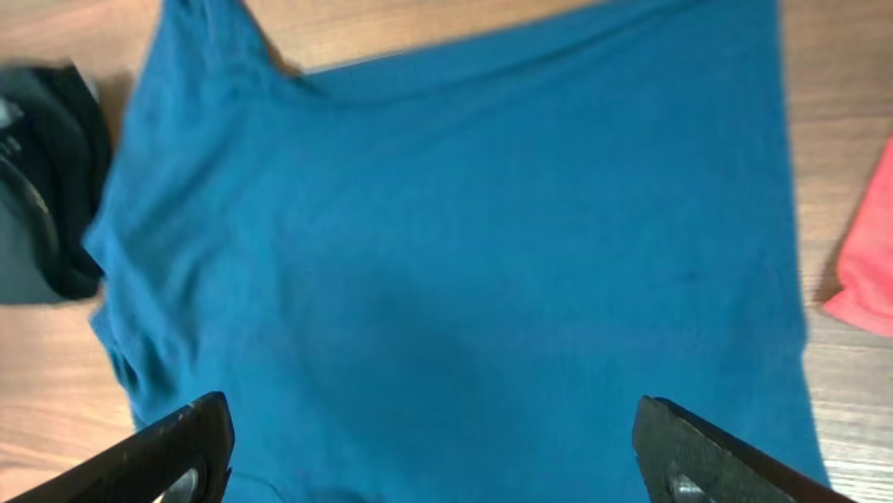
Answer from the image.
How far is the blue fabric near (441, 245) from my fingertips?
It's 33.7 cm.

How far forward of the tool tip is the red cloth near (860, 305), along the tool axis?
Around 21.6 cm forward.

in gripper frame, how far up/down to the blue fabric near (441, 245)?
The gripper should go 10.3 cm down.

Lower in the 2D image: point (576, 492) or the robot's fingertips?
Point (576, 492) is lower in the 2D image.

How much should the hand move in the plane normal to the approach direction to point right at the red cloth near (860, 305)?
Shift 30.9 cm right and 10.4 cm down.

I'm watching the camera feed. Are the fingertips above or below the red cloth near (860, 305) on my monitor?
In the picture, the fingertips are below the red cloth near (860, 305).

